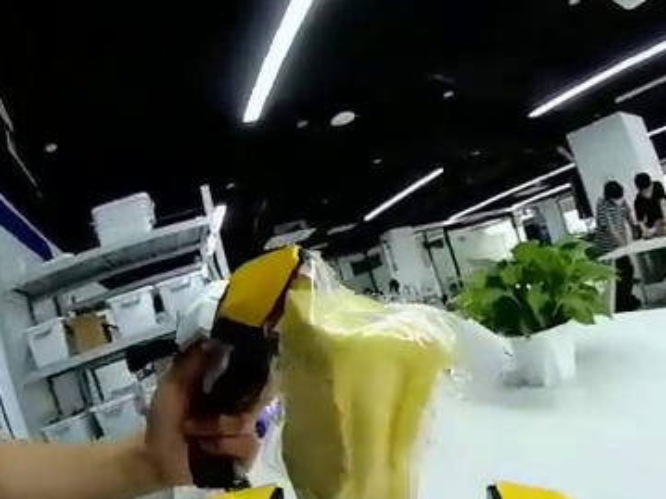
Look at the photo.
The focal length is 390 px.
Question: Tell me the distance from the viewpoint to the potted plant at (533, 288). Use m. Answer in JSON.
Answer: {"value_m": 0.70}

Question: Tell me the distance from the viewpoint to the surface at (308, 134). Use m. Answer in JSON.
Answer: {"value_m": 3.84}

Question: Tell me the distance from the viewpoint to the surface at (240, 303). Use m. Answer in JSON.
Answer: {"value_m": 0.19}

Question: Tell me the distance from the viewpoint to the surface at (199, 364). Use m. Answer in JSON.
Answer: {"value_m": 0.23}

Question: Tell me the distance from the viewpoint to the surface at (71, 399). Use m. Answer in JSON.
Answer: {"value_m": 2.30}

